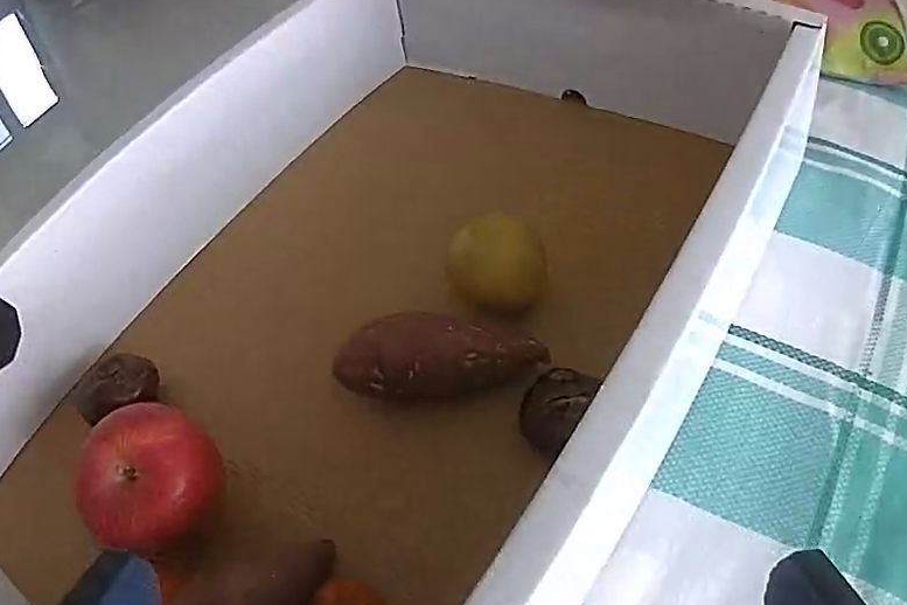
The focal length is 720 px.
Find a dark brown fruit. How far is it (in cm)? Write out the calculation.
Pixel: (553, 407)
Opposite edges: (530, 444), (574, 370)
Span in the image = sqrt((574 - 530)^2 + (444 - 370)^2) = 86 px
Real span: about 3.7 cm
Distance from the camera = focal length * real span / span in the image = 720 * 3.7 / 86 = 31.0 cm
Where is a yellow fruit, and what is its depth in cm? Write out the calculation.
Pixel: (495, 258)
Opposite edges: (447, 263), (546, 263)
Span in the image = 546 - 447 = 99 px
Real span: about 4.7 cm
Distance from the camera = focal length * real span / span in the image = 720 * 4.7 / 99 = 34.2 cm
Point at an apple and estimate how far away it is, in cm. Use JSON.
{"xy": [152, 474], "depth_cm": 27.7}
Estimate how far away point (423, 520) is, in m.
0.300
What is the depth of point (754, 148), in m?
0.272
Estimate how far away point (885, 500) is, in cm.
27.3
